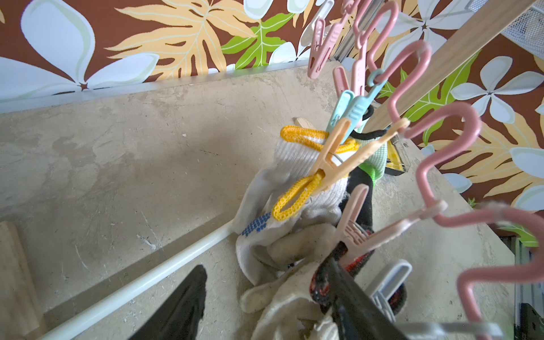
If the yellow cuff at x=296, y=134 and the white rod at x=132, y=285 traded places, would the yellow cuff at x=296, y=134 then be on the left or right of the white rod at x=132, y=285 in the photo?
left
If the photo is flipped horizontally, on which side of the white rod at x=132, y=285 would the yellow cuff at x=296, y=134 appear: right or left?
left
